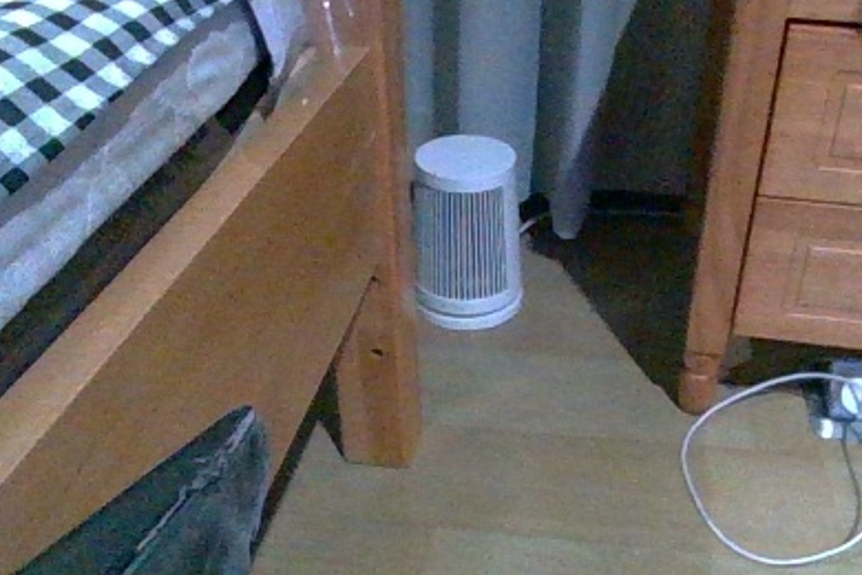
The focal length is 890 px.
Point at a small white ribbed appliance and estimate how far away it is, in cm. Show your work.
Location: (465, 173)
Edge pixels: (464, 135), (469, 327)
Size in the image = √((469 - 464)² + (327 - 135)²) = 192 px
Real size ≈ 21.6 cm
Distance = focal length · real size / size in the image = 890 · 21.6 / 192 = 100.1 cm
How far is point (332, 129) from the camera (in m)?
0.53
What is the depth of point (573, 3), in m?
0.99
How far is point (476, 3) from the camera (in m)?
0.97
